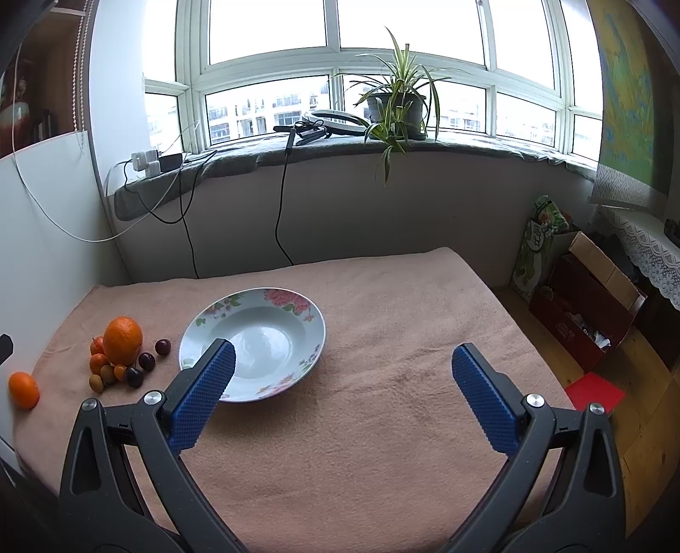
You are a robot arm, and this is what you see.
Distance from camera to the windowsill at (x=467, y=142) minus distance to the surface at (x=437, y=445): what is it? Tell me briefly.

By about 35.8 cm.

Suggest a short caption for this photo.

Gripper facing a plate and fruit

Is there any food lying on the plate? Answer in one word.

No

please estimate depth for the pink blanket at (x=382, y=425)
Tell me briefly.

About 20.5 cm from the camera.

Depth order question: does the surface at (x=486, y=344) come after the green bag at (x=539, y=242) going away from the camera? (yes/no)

No

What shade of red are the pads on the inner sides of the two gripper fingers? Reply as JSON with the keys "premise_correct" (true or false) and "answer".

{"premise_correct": false, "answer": "The pads are blue, not red."}

